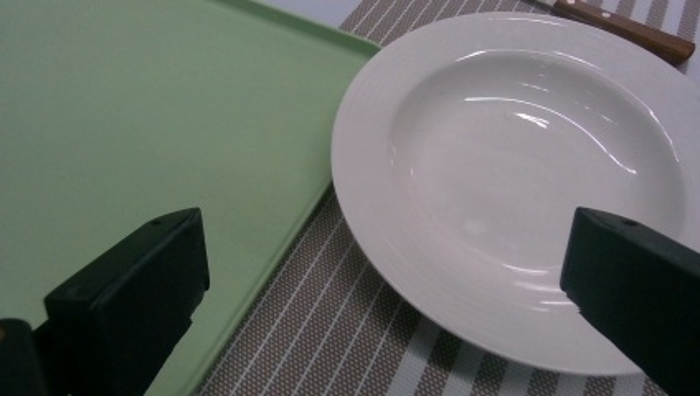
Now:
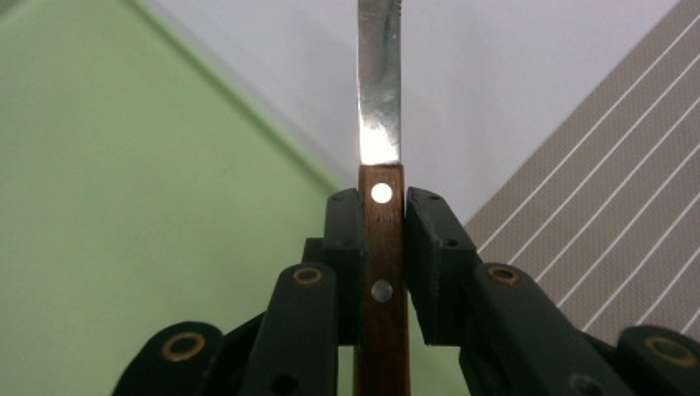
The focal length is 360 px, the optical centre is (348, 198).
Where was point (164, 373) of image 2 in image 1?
on the gripper
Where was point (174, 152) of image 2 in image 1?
[156, 25]
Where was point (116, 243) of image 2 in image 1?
[127, 72]
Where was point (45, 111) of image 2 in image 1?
[54, 21]
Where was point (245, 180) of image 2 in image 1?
[207, 28]
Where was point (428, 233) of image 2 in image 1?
on the gripper
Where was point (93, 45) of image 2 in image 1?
out of view
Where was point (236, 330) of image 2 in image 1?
on the gripper
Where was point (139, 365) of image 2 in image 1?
on the gripper
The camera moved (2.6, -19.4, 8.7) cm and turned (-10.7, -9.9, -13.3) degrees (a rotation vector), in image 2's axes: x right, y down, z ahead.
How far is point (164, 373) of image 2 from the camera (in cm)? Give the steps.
Same point in image 1: it moves with the camera, so can't triangulate
Depth ≈ 5.2 cm
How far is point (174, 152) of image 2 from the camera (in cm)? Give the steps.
Same point in image 1: (156, 25)
Lens distortion: small
With the camera's turn undone = (156, 25) rotated by (10.7, 9.9, 13.3) degrees = (265, -87)
Shift in y = -87 − 152 = -239 px
Pixels from centre = -87 − 198 = -285 px
Depth = (focal length × move down − pixels from centre × move ahead) ÷ shift = (360 × (-19.4) − (-285) × 8.7) ÷ (-239) = (-6984 − (-2479.5)) ÷ (-239) = -4504.5 ÷ (-239) = 18.8 cm
